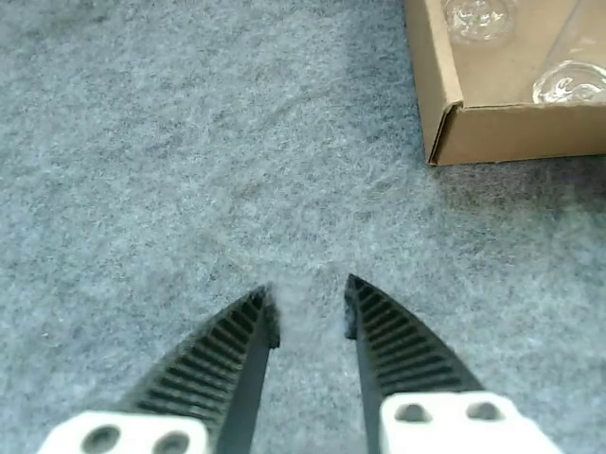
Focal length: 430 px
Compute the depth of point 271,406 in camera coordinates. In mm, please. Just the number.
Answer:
150
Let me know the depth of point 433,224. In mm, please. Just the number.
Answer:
169
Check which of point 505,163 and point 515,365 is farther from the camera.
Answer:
point 505,163
